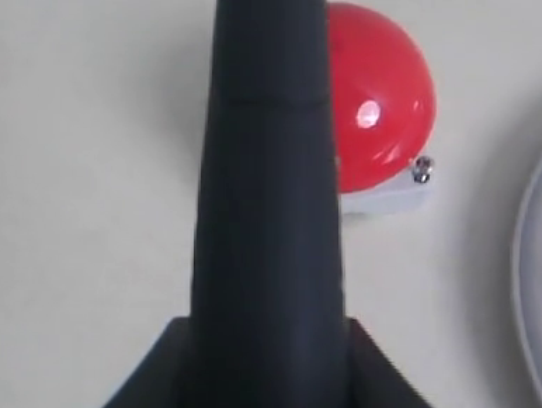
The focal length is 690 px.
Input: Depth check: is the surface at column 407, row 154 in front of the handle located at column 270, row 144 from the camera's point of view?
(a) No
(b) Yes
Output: a
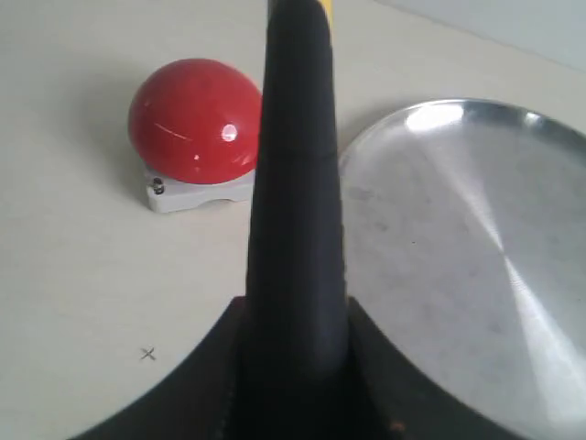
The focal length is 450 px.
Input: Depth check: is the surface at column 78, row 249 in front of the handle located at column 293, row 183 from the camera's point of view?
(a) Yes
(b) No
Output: b
